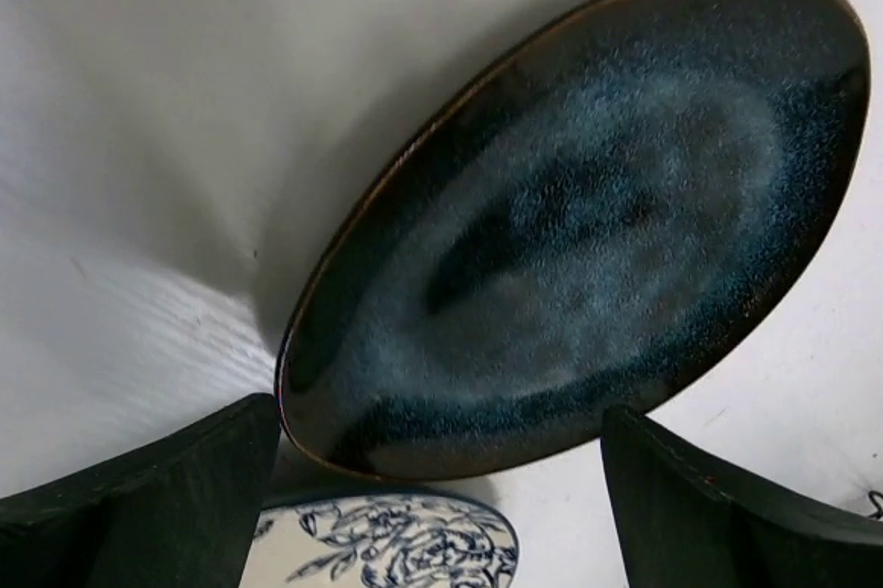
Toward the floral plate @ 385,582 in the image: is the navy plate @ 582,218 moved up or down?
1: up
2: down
2

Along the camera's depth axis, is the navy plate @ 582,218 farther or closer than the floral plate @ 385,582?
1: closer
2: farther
1

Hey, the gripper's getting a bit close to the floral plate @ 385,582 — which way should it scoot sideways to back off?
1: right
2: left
1

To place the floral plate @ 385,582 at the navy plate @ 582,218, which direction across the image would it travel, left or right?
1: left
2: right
2

